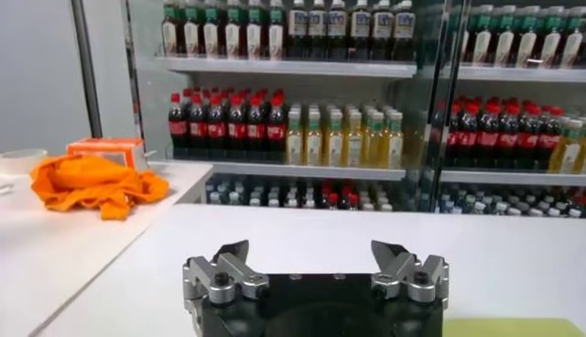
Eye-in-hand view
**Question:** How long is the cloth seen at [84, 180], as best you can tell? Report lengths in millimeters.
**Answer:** 249 mm.

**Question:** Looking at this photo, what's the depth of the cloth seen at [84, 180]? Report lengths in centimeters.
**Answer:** Its depth is about 59.8 cm.

